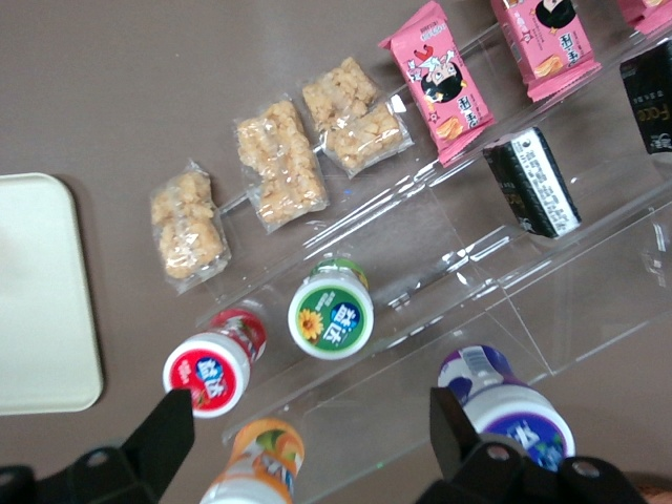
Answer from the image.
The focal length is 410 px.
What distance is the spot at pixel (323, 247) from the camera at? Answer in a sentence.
The camera is separated from the spot at pixel (323, 247) by 16.6 inches.
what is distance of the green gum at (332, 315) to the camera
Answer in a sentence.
The distance from the camera to the green gum at (332, 315) comes out to 10.1 inches.
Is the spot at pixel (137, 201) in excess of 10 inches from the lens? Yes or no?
Yes.
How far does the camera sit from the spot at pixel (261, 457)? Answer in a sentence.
The distance from the camera to the spot at pixel (261, 457) comes out to 9.8 inches.
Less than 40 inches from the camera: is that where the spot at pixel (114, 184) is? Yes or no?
Yes.
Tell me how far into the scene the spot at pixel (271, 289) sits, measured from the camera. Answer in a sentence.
The image puts the spot at pixel (271, 289) at a depth of 16.9 inches.
